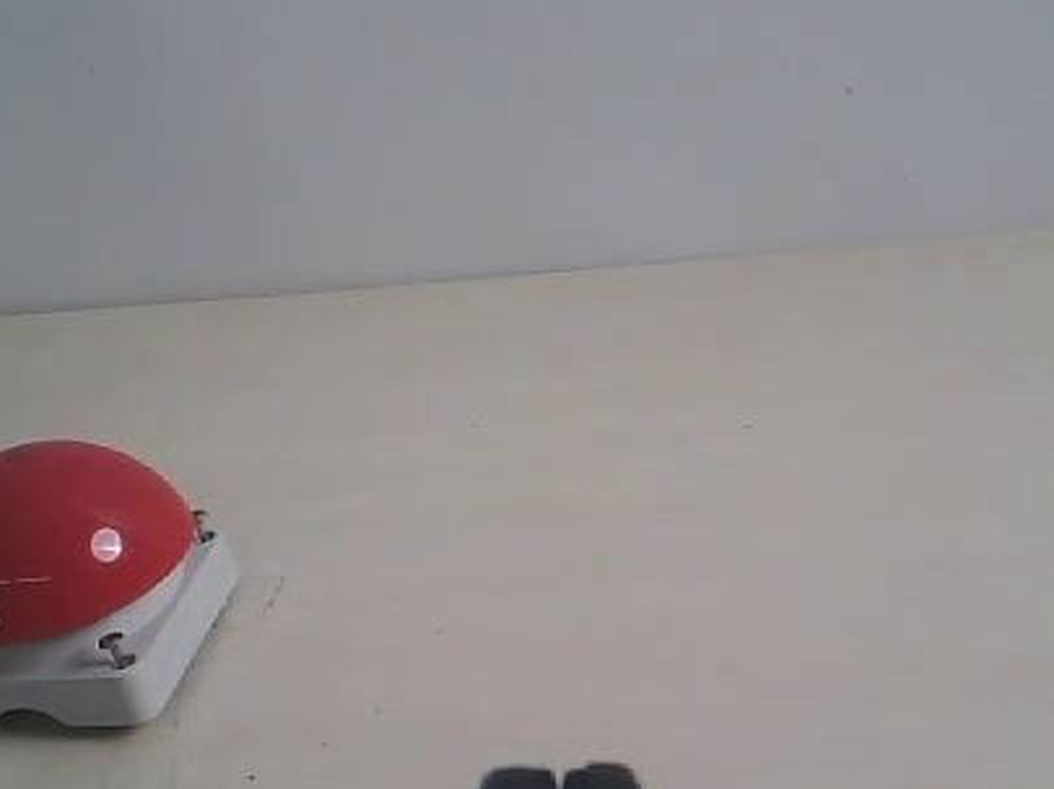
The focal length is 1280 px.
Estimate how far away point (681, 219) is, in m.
0.653
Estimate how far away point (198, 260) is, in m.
0.679
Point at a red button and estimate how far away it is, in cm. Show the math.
Position in the image: (45, 543)
Edge pixels: (67, 439), (72, 725)
Apparent span = sqrt((72 - 67)^2 + (725 - 439)^2) = 286 px
Real span ≈ 9.2 cm
Distance = focal length * real span / apparent span = 1280 * 9.2 / 286 = 41.2 cm
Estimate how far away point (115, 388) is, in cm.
61.5
